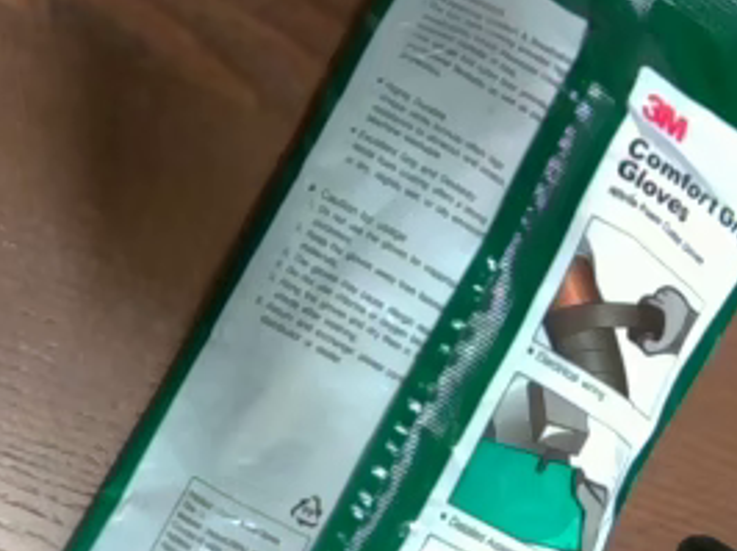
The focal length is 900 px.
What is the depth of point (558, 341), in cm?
23.7
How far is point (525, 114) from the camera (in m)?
0.24
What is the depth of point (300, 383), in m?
0.23
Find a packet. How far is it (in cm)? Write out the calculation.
Pixel: (599, 87)
Opposite edges: (227, 269), (624, 490)
Size in the image = √((624 - 227)² + (490 - 269)²) = 454 px
Actual size ≈ 12.3 cm
Depth = focal length · actual size / size in the image = 900 · 12.3 / 454 = 24.4 cm
